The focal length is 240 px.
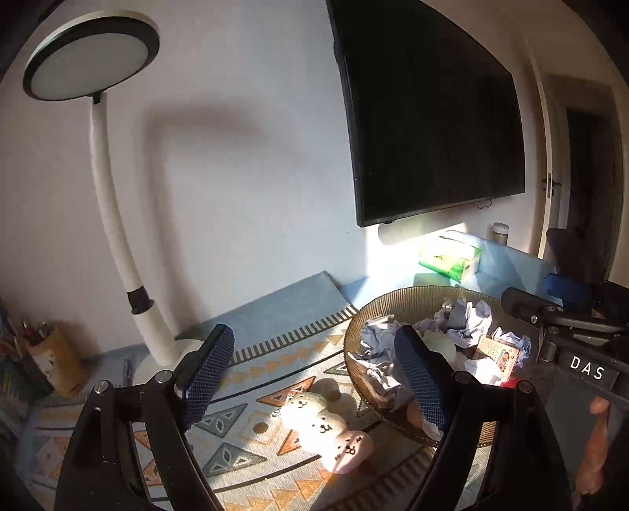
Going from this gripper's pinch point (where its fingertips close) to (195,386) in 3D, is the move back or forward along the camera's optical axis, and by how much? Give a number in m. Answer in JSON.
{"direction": "back", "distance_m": 0.059}

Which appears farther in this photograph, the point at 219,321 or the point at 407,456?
the point at 219,321

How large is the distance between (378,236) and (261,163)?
0.299m

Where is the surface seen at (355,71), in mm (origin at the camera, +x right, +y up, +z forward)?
(67, 287, 275)

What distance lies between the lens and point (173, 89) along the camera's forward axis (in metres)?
0.257

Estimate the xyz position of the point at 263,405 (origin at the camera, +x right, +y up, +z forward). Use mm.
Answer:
(-62, -182, 265)

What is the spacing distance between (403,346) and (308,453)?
0.651 ft

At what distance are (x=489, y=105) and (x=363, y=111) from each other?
1.763 feet

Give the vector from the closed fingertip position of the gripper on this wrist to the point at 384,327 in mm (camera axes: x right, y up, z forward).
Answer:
(74, -31, 101)

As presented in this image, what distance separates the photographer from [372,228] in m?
0.511

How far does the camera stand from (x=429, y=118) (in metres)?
0.361

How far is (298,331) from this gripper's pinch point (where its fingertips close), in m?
0.282

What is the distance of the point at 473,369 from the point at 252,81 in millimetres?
499

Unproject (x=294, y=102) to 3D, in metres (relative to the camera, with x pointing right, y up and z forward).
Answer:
(-0.029, 0.278, 0.351)

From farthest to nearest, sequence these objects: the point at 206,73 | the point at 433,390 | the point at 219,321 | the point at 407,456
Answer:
the point at 219,321 → the point at 206,73 → the point at 407,456 → the point at 433,390

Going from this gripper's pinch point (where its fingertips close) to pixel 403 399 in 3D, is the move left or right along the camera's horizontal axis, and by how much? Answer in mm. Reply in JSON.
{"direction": "right", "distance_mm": 88}

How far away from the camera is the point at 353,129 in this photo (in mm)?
311

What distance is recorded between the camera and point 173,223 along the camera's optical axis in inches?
13.12

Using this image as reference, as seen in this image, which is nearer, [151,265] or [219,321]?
[151,265]

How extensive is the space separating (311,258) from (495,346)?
35.2cm

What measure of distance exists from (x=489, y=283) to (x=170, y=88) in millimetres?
724

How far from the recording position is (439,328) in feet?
0.936

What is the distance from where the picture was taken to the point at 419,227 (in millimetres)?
579

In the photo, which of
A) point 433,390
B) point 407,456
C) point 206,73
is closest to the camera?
point 433,390

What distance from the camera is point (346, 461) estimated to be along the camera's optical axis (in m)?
0.169

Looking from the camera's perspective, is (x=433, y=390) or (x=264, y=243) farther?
(x=264, y=243)

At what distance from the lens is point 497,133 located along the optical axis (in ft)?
1.647
